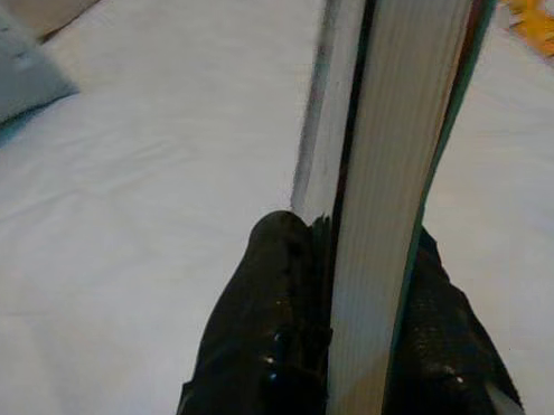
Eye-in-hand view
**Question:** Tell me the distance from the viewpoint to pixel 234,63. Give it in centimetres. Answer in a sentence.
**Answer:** The camera sees pixel 234,63 at a depth of 61 centimetres.

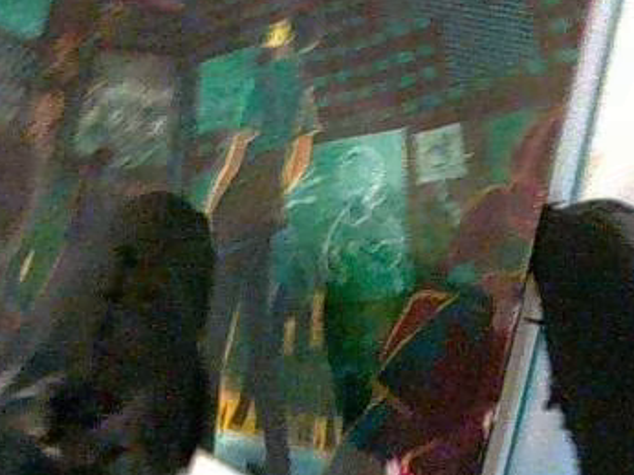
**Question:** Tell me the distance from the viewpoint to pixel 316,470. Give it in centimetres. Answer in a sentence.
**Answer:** The camera sees pixel 316,470 at a depth of 12 centimetres.

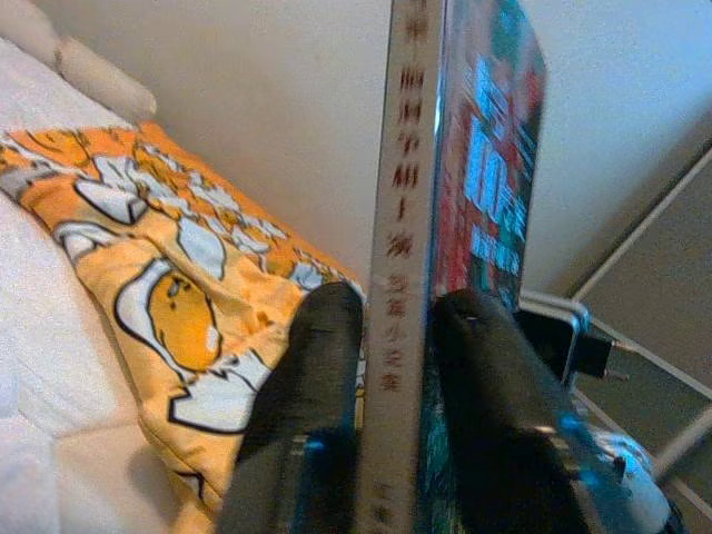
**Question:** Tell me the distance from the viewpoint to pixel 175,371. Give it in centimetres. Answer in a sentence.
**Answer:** The camera sees pixel 175,371 at a depth of 46 centimetres.

